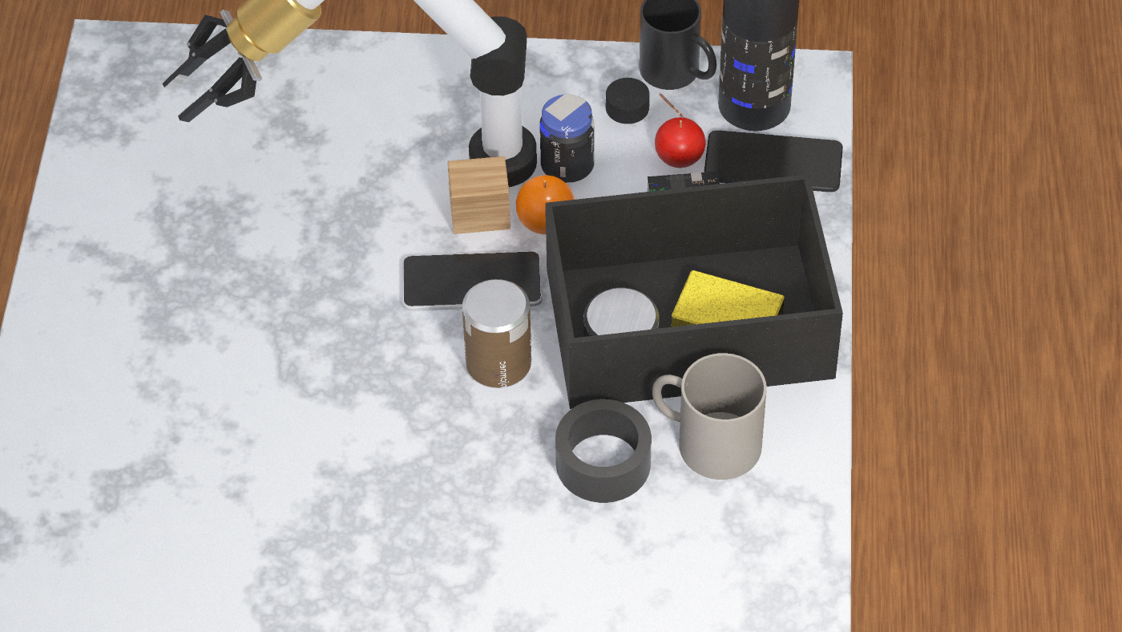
The surface at column 43, row 50 sits deeper in the scene than the jar near column 567, row 138, by 3.5 ft.
The mug near column 672, row 44 lies at a distance from the jar near column 567, row 138 of about 0.6 ft.
From where the picture was taken, the mug near column 672, row 44 is about 10.9 ft away.
